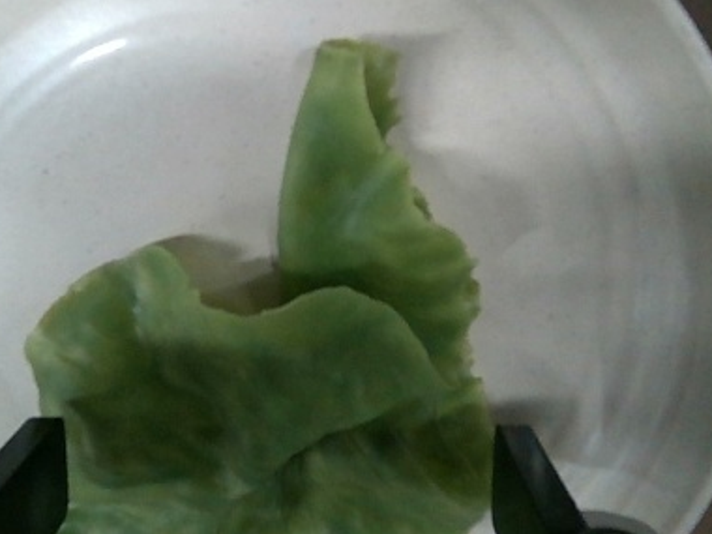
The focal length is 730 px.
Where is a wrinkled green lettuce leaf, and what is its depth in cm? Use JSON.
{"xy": [280, 465], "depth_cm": 14.6}
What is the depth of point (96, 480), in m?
0.151
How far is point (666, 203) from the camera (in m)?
0.128
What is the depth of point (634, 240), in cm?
13.5
